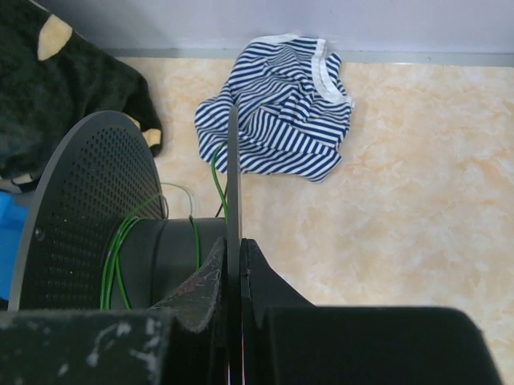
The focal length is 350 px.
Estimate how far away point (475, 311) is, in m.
0.425
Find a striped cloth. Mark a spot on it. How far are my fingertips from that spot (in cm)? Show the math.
Where the fingertips would meet: at (239, 242), depth: about 14.9 cm
Striped cloth: at (283, 87), depth: about 50.4 cm
Forward = object depth - fingertip depth = 50.4 - 14.9 = 35.5 cm
Right of the fingertips: about 5.3 cm
Down from the fingertips: about -17.6 cm
Total distance = sqrt(forward^2 + right^2 + down^2) = sqrt(35.5^2 + 5.3^2 + (-17.6)^2) = 40.0 cm
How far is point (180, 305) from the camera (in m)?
0.077
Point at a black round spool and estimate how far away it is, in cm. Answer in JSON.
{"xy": [99, 180], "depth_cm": 15.4}
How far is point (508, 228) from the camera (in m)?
0.442
